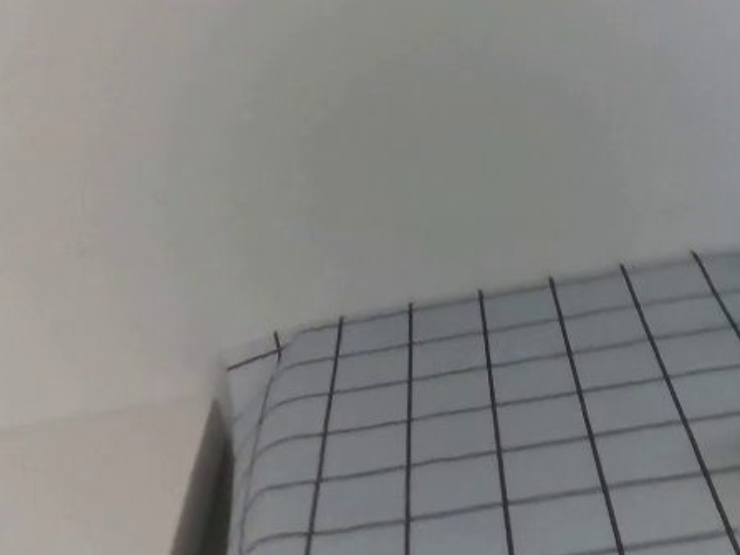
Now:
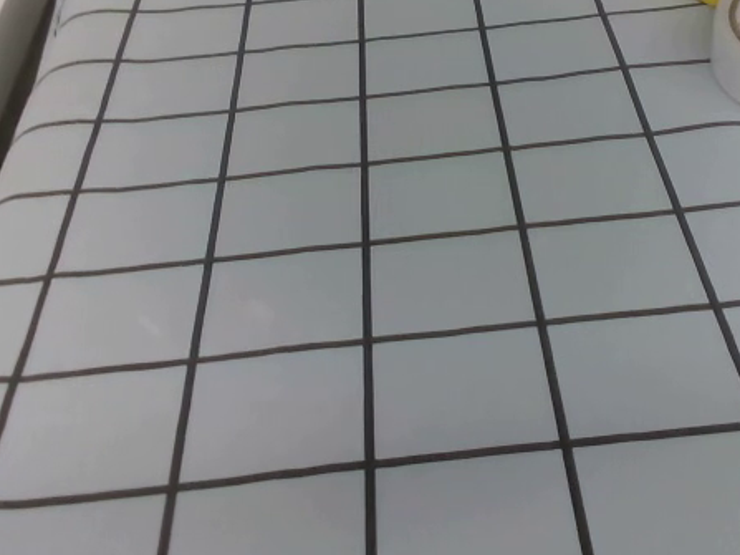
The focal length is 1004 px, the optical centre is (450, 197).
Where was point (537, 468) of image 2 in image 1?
out of view
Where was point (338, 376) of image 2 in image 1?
out of view
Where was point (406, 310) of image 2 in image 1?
out of view
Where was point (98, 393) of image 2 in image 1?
out of view
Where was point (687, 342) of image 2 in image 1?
out of view
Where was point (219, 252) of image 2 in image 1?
out of view
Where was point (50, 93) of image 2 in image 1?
out of view
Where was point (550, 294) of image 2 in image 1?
out of view
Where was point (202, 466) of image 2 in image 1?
out of view
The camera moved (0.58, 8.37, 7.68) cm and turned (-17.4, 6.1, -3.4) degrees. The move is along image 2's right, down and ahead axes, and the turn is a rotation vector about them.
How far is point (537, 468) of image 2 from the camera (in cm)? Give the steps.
Same point in image 1: out of view, so can't triangulate
Estimated depth ~ 24.7 cm
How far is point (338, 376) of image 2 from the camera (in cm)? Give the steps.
Same point in image 1: out of view, so can't triangulate
Estimated depth ~ 27.4 cm
